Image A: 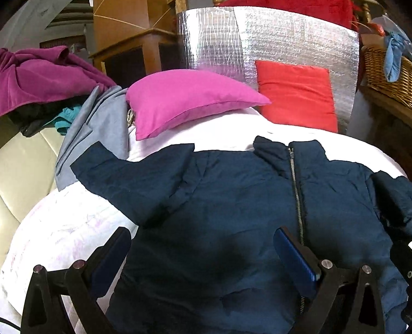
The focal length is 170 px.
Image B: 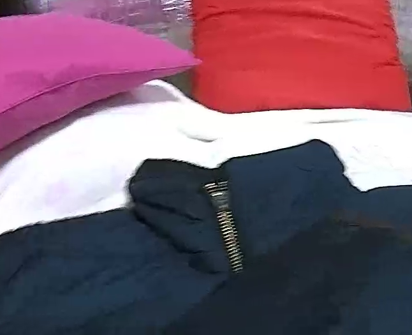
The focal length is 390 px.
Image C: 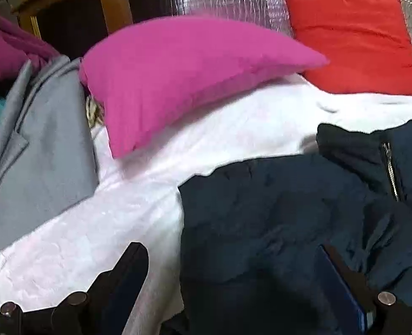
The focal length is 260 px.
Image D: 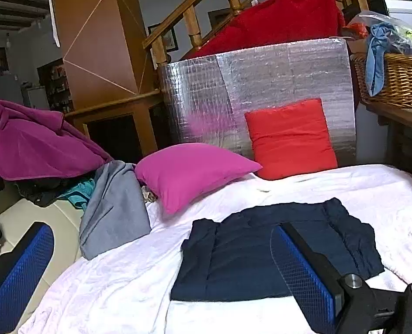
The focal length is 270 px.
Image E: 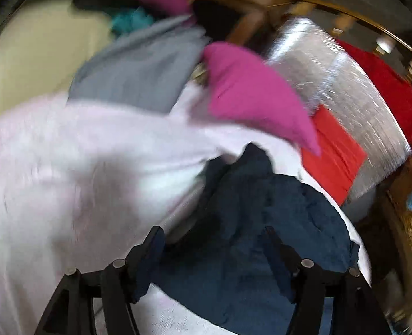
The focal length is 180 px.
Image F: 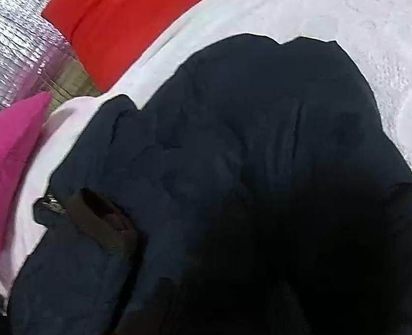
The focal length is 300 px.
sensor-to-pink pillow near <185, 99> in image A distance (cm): 39.2
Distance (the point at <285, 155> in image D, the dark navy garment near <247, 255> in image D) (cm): 68.9
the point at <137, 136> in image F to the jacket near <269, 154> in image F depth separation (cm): 11.0
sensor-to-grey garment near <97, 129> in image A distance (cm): 44.2
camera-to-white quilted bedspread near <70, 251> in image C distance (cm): 29.6
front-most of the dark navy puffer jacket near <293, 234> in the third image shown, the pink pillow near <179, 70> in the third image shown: dark navy puffer jacket
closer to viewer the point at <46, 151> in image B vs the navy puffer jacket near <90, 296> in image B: navy puffer jacket near <90, 296> in image B
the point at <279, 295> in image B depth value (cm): 17.7
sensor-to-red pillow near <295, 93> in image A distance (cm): 62.6
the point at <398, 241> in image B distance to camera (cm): 18.9
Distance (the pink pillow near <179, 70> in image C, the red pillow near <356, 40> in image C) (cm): 55.0
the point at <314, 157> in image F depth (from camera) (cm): 11.9
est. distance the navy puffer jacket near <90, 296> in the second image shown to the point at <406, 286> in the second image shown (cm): 19.6
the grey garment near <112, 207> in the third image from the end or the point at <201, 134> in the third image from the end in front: grey garment near <112, 207> in the third image from the end
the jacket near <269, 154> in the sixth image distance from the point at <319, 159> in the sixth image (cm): 2.5
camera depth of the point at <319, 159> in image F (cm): 11.7
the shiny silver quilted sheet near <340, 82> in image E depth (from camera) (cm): 59.3
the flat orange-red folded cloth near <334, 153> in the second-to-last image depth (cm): 65.4
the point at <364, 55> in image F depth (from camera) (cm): 16.9
